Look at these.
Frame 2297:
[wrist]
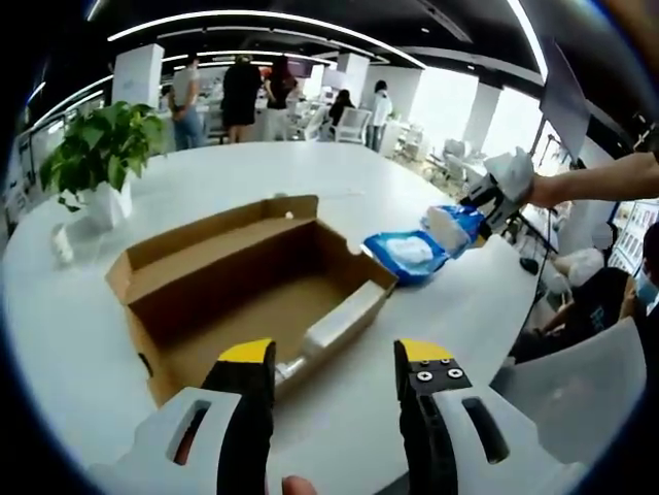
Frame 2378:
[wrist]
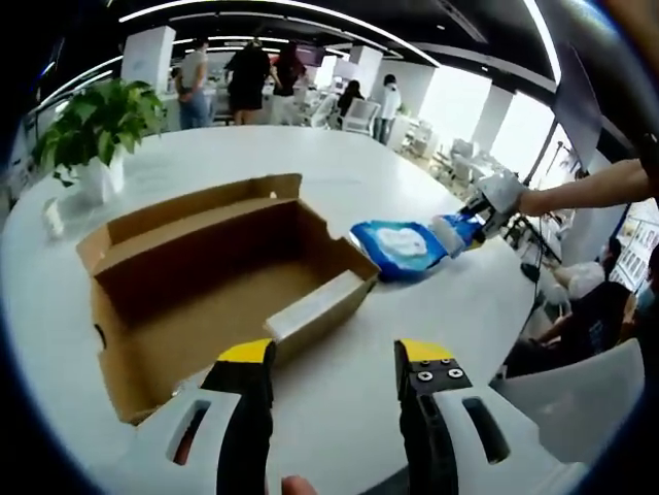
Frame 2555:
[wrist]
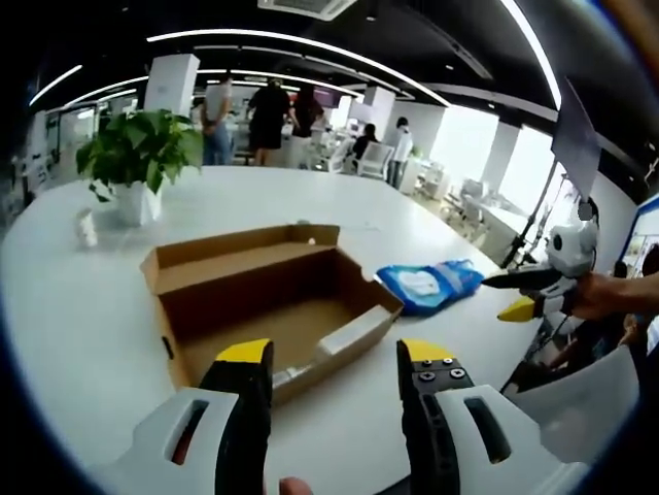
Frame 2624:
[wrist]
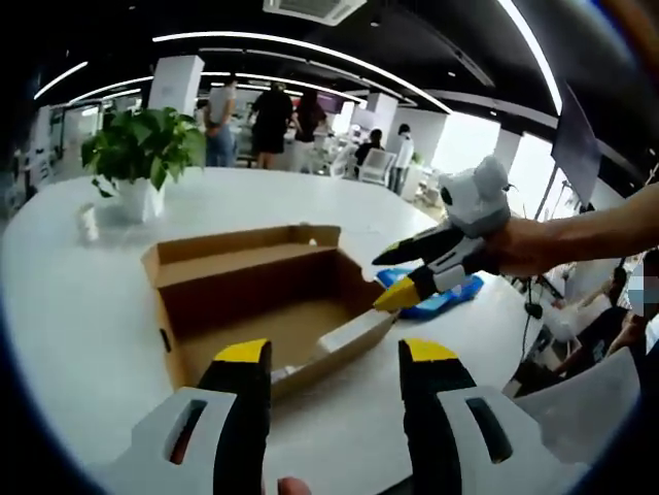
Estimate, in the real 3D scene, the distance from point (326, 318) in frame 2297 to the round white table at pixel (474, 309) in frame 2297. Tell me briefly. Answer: They're about 31.0 cm apart.
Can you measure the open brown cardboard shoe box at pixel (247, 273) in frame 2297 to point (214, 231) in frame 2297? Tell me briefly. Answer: Best guess: 14.1 cm.
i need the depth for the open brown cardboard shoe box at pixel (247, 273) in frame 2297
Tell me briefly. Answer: That's 27.0 cm.
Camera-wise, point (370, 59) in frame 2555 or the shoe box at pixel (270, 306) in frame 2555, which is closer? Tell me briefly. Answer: The shoe box at pixel (270, 306) in frame 2555 is nearer the lens.
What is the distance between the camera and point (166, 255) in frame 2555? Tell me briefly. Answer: Approximately 29.6 cm.
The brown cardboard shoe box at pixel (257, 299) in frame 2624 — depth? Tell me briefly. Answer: The depth is 30.6 cm.
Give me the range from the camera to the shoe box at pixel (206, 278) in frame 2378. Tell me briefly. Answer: Depth: 24.8 cm.
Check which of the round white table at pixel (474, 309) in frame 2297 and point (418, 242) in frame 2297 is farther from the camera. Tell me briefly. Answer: Point (418, 242) in frame 2297 is deeper.
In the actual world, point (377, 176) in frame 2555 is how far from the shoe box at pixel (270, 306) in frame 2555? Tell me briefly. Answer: Best guess: 304.5 cm.
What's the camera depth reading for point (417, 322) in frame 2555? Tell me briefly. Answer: Approximately 37.7 cm.
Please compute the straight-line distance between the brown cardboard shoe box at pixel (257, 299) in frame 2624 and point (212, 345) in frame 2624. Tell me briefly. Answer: About 10.1 cm.
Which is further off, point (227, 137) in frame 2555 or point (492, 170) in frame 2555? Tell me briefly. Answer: Point (492, 170) in frame 2555 is deeper.
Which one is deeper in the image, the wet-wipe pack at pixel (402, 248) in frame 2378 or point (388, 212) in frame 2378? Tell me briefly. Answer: Point (388, 212) in frame 2378 is the more distant one.
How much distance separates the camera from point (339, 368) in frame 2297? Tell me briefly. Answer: I'd estimate 24.1 cm.
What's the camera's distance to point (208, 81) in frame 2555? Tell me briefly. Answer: Its depth is about 415.1 cm.
